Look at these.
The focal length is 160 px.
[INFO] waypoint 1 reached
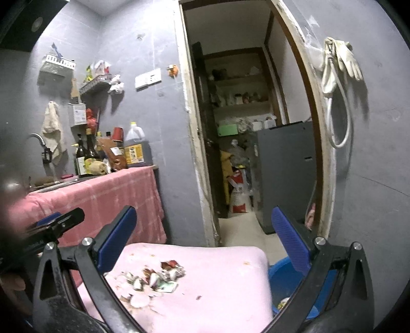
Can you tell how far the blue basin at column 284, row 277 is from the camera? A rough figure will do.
374 millimeters

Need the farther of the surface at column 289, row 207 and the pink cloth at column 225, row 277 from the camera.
The surface at column 289, row 207

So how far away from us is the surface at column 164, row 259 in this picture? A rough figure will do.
387 millimeters

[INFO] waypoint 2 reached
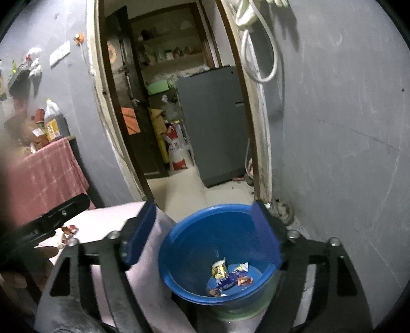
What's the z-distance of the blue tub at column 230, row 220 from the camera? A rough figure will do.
409 millimeters

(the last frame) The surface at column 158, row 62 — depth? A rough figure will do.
1602 millimeters

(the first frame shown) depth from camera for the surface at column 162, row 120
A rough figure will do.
800 millimeters

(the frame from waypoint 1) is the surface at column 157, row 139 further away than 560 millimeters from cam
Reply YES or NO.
YES

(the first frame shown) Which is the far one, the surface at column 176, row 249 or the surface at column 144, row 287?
The surface at column 176, row 249

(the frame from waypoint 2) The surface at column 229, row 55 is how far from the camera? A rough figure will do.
1165 millimeters

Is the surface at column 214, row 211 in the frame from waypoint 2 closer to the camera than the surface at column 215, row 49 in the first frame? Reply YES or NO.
YES

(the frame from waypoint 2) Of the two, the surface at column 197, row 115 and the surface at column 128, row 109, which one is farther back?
The surface at column 128, row 109

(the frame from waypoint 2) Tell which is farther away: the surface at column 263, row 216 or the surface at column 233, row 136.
The surface at column 233, row 136

